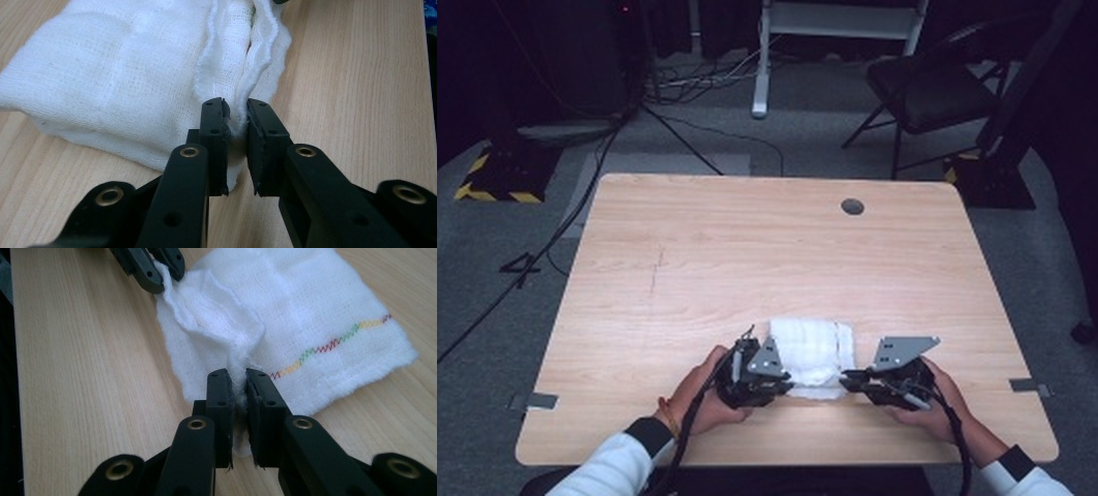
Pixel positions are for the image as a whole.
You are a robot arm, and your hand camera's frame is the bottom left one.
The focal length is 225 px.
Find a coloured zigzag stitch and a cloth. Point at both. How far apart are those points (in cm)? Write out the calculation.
Coloured zigzag stitch: pixel (330, 345), depth ≈ 13.0 cm
Cloth: pixel (309, 305), depth ≈ 11.7 cm
Difference across the image ≈ 2.6 cm
Depth difference = 13.0 − 11.7 = 1.3 cm
Total distance = √(difference across the image² + depth difference²) = √(2.6² + 1.3²) = 2.9 cm
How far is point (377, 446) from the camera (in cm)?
12.2
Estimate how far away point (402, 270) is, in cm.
18.8
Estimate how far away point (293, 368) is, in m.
0.109
